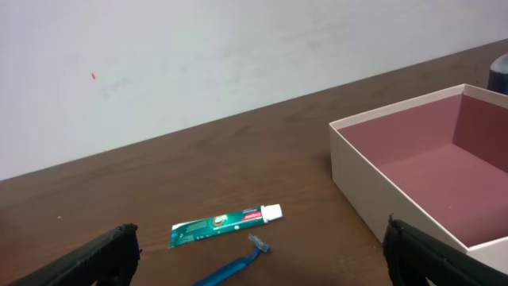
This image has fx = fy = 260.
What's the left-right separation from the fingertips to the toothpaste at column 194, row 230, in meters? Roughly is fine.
Left 0.08 meters.
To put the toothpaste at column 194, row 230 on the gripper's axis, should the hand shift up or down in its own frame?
Down.
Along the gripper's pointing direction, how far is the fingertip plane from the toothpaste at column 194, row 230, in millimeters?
170 millimeters.
